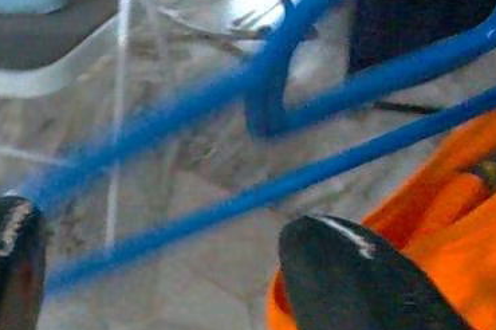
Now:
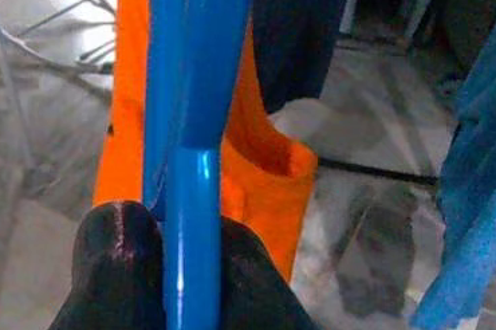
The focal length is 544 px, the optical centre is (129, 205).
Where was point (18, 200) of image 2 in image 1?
[174, 171]
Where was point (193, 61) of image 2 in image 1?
moved
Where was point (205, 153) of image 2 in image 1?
moved
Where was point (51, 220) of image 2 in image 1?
[207, 192]
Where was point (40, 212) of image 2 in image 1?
[196, 184]
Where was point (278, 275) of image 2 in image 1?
on the gripper
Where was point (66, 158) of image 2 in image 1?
[221, 129]
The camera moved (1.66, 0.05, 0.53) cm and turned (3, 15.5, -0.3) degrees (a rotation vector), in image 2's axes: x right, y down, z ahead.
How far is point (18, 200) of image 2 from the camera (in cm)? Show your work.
Same point in image 1: (174, 171)
Lens distortion: small
Corrected for the turn = (174, 171) rotated by (-3, -15.5, 0.3) degrees = (26, 199)
Disparity in x = 26 − 18 = 8 px, too small to triangulate
Depth ≈ 119.3 cm
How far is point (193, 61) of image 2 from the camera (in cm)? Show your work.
Same point in image 1: it moved, so can't triangulate
Depth ≈ 6.4 cm
